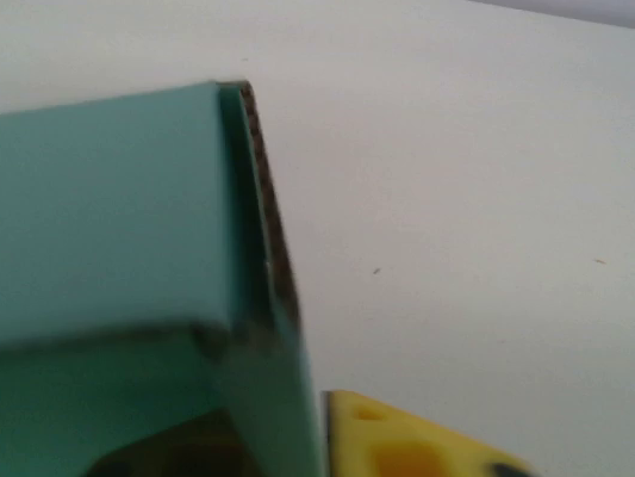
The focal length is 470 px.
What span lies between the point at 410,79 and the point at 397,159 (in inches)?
2.81

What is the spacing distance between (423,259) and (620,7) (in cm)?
33.2

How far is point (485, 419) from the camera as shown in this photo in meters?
0.199

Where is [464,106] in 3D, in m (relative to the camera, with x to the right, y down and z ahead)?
(0.094, -0.084, 0.300)

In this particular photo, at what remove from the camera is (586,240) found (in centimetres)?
26.1

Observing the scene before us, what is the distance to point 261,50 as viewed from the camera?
0.962ft

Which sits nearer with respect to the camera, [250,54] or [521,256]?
[521,256]

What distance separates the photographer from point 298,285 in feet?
0.706

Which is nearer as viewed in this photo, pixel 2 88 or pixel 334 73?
pixel 2 88

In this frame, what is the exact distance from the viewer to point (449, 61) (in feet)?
1.055

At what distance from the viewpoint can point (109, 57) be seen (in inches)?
10.53

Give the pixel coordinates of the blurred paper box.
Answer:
[68,218]

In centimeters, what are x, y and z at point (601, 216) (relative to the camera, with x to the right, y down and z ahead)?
(16.5, -1.3, 27.2)

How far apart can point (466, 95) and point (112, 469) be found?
0.301 m

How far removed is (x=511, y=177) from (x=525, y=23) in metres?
0.164

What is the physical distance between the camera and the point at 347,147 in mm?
264

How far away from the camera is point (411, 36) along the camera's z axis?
0.328m
